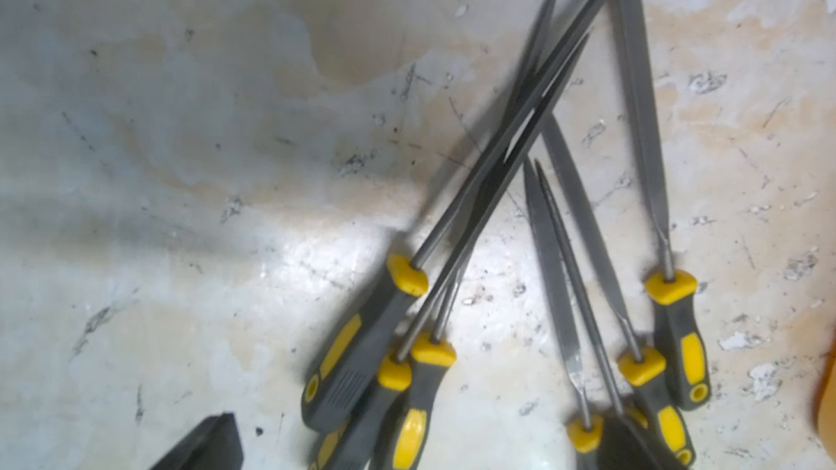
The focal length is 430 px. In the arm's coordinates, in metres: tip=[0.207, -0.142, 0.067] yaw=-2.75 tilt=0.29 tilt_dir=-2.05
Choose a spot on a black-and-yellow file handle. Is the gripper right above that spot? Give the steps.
Black-and-yellow file handle: pixel (346, 366)
Where the gripper would land: (399, 322)
Gap right in the image ≈ -0.017 m
Gap up in the image ≈ -0.012 m
Image right, in the arm's axes = (cos(yaw), sin(yaw)) = (cos(-2.75), sin(-2.75)) = (-0.924, -0.382)
Image up, in the arm's axes = (-sin(yaw), cos(yaw)) = (0.382, -0.924)
Move = gap right × image right + gap up × image up = -0.017 × (-0.924, -0.382) + (-0.012) × (0.382, -0.924) = (0.011, 0.018) m
Target = tip + move = (0.207, -0.142) + (0.011, 0.018) = (0.218, -0.124) m
Length of the move = √(0.011² + 0.018²) = 0.021 m
Lined up (within 0.02 m)? 0.021 ≥ 0.02, so no
